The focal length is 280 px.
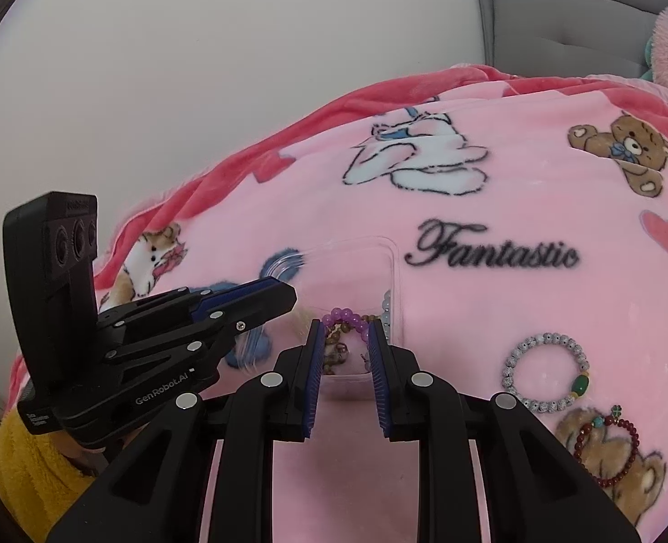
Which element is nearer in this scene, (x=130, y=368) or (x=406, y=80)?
(x=130, y=368)

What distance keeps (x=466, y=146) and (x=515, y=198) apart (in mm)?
116

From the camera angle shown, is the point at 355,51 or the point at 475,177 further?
the point at 355,51

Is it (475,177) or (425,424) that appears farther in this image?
(475,177)

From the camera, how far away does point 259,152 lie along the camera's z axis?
524 millimetres

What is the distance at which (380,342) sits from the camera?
0.10m

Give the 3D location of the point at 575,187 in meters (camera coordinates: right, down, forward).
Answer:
(0.273, -0.093, 0.217)

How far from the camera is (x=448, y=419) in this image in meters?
0.06

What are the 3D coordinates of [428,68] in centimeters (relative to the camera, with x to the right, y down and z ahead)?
(29.5, -63.8, 67.4)

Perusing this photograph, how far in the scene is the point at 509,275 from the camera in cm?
19.6

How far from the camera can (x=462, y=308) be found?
198 millimetres

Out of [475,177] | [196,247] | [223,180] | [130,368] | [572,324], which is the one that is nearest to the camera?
[130,368]

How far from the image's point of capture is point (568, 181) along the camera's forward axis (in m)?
0.23

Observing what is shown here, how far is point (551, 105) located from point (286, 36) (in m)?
0.61

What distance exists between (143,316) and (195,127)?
0.61 m

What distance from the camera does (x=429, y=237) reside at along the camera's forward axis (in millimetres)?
246

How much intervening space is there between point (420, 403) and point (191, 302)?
14.2 cm

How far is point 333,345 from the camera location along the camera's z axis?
21.4cm

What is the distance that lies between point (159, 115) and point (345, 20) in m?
0.53

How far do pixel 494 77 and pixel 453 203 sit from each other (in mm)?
561

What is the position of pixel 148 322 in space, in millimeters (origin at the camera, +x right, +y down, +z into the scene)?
(-111, 31, 138)

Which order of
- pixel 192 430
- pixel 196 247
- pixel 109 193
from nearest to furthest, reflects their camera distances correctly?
pixel 192 430
pixel 196 247
pixel 109 193

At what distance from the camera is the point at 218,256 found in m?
0.34
